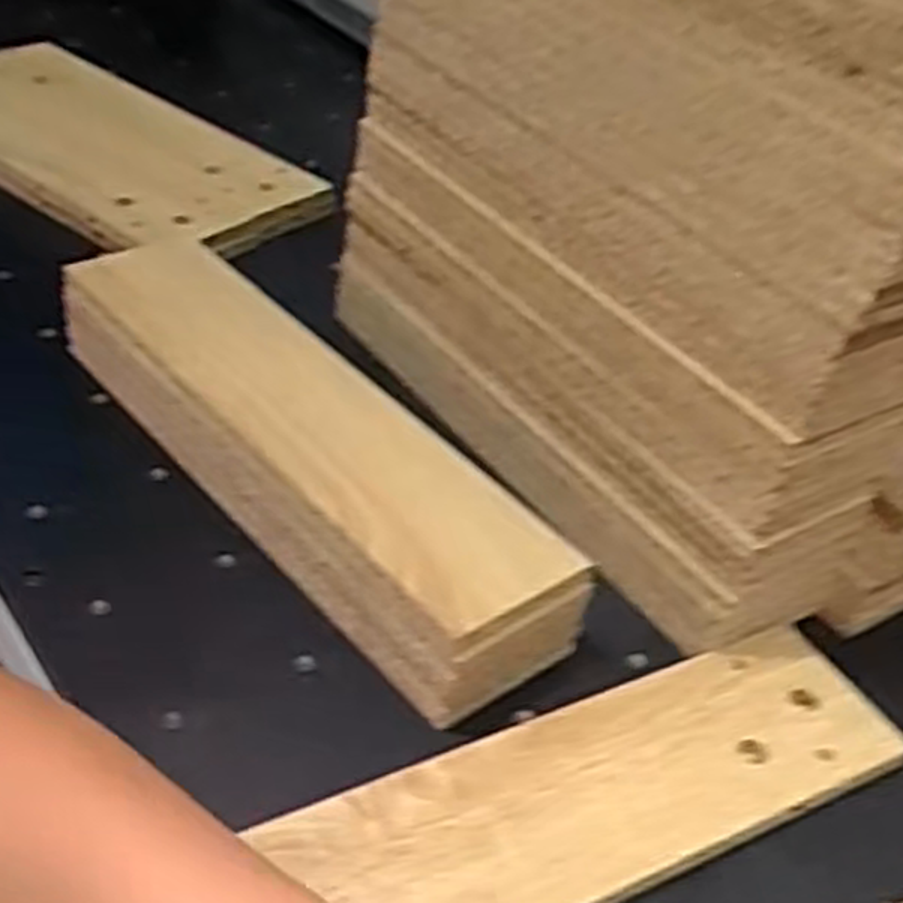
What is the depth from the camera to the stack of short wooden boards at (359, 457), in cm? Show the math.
Opposite edges: (109, 252), (533, 676)
Real size parallel to the image plane ≈ 33.4 cm
Size in pixels = √((533 - 109)² + (676 - 252)²) = 600 px
Focal length ≈ 1180 px
Distance = focal length × real size / size in pixels = 1180 × 33.4 / 600 = 65.7 cm
